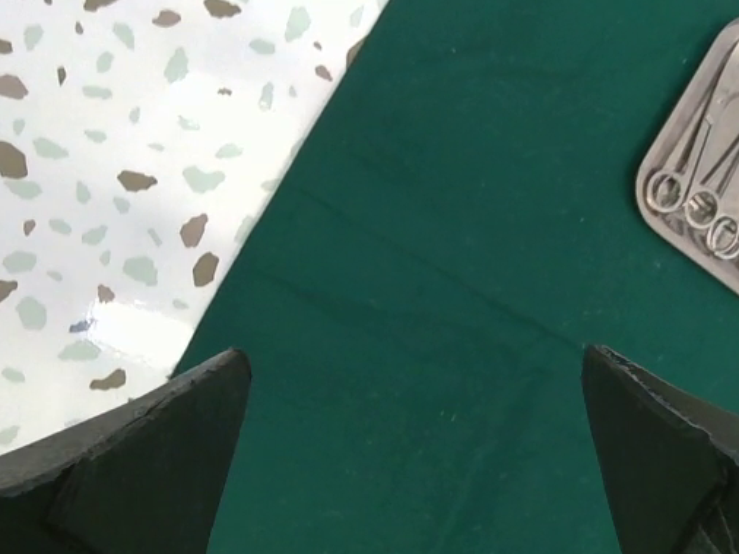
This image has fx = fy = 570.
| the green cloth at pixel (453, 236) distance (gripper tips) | 8 inches |
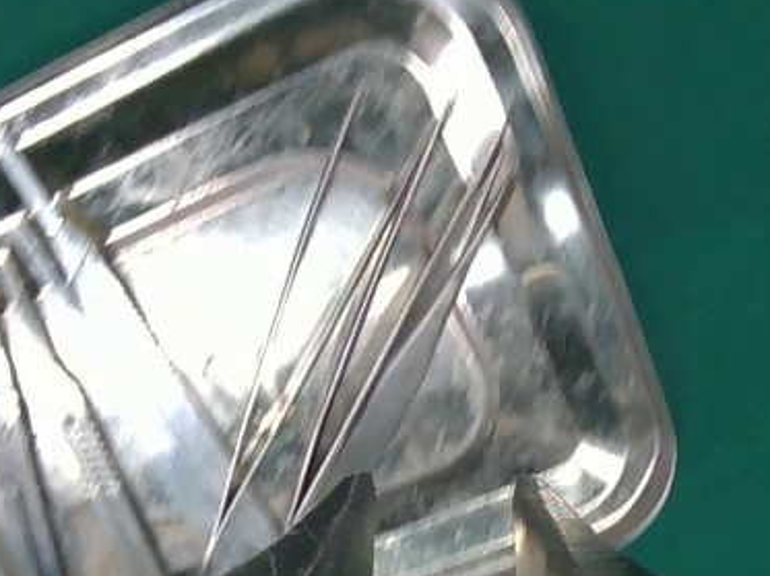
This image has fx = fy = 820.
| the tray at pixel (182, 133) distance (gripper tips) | 4 inches |
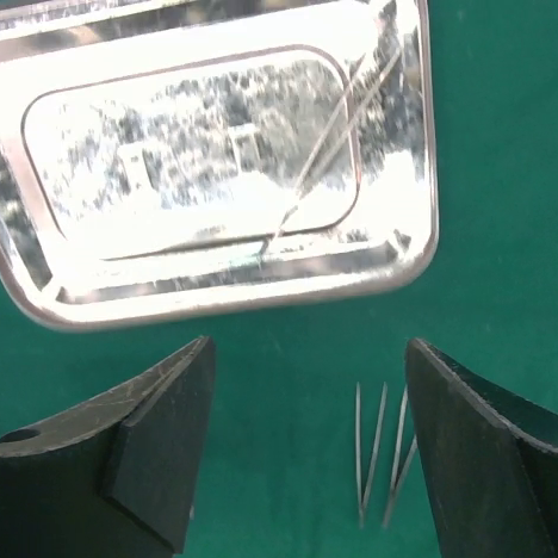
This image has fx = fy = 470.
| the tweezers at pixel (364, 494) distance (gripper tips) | 9 inches |
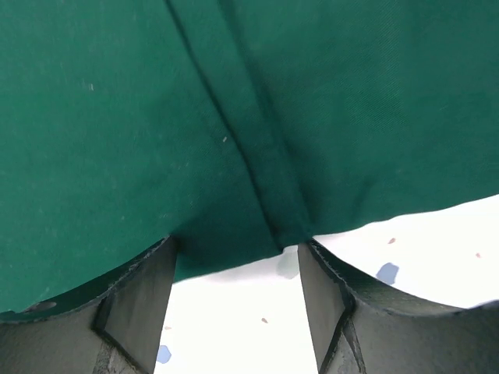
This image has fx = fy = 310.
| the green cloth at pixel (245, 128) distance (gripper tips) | 2 inches |
